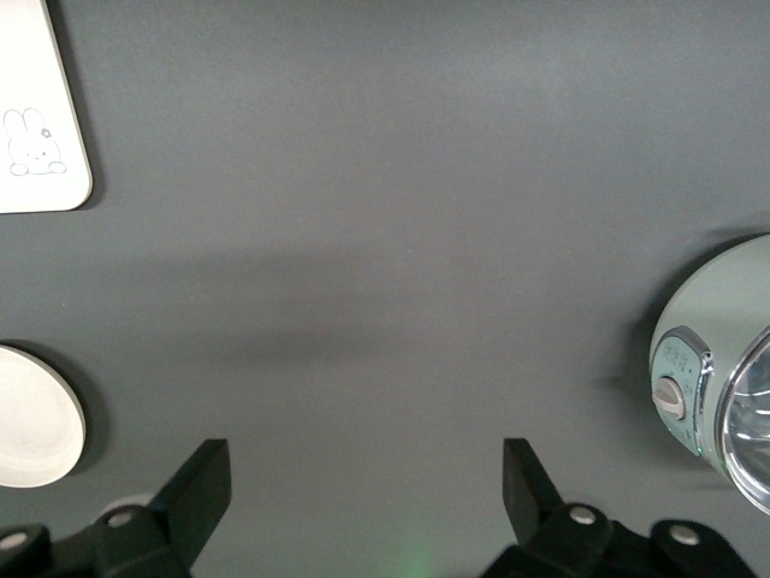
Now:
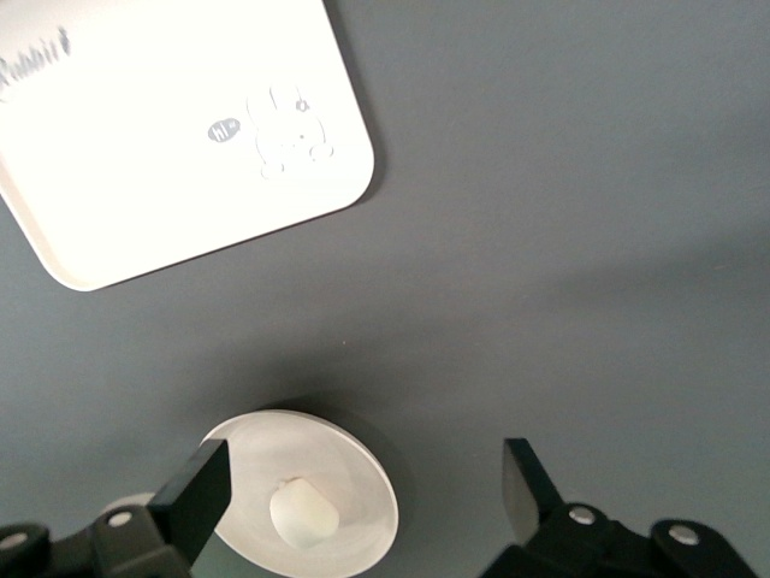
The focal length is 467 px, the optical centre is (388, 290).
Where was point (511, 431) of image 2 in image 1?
[178, 392]
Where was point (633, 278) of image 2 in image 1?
[258, 302]
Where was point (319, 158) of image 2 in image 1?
[55, 171]
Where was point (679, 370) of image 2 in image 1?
[285, 369]
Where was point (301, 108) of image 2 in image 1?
[45, 135]
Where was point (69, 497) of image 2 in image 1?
out of view
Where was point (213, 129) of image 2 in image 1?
out of view
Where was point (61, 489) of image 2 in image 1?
out of view
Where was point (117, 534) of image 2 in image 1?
on the gripper
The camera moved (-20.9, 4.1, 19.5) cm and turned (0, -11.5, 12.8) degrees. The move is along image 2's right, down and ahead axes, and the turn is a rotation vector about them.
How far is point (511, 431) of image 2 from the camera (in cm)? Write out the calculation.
Match in image 1: (178, 392)
Lens distortion: small
Without the rotation = (178, 392) rotated by (0, 11.5, -12.8) degrees = (307, 417)
Disparity in x = 307 − 511 = -204 px
Pixels from centre = 307 − 388 = -81 px
Depth = (focal length × move right − pixels from centre × move ahead) / disparity = (467 × (-20.9) − (-81) × 19.5) / (-204) = (-9760.3 − (-1579.5)) / (-204) = -8180.8 / (-204) = 40.1 cm
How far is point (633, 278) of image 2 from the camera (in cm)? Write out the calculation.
Match in image 1: (258, 302)
Lens distortion: small
Without the rotation = (258, 302) rotated by (0, 11.5, -12.8) degrees = (360, 319)
Disparity in x = 360 − 633 = -273 px
Pixels from centre = 360 − 388 = -28 px
Depth = (focal length × move right − pixels from centre × move ahead) / disparity = (467 × (-20.9) − (-28) × 19.5) / (-273) = (-9760.3 − (-546)) / (-273) = -9214.3 / (-273) = 33.8 cm
